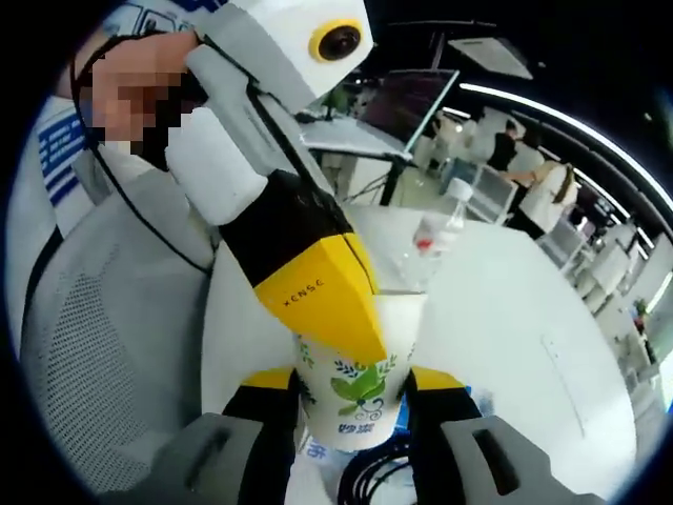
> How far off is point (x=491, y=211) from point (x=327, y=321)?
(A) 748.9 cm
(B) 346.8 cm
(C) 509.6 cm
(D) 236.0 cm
D
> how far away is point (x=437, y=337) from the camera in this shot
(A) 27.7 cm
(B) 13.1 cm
A
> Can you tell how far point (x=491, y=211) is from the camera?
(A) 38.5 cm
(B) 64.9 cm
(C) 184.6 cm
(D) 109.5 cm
C
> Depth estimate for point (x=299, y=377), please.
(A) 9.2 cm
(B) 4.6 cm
A
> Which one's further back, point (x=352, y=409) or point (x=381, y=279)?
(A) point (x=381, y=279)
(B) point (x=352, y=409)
A
